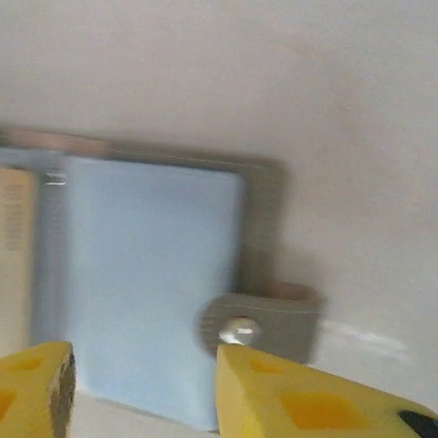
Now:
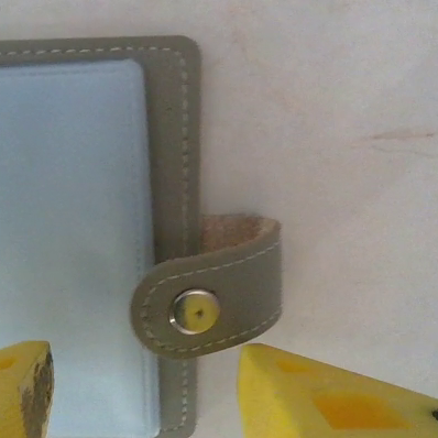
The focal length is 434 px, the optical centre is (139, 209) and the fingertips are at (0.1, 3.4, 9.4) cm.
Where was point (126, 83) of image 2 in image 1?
[231, 187]
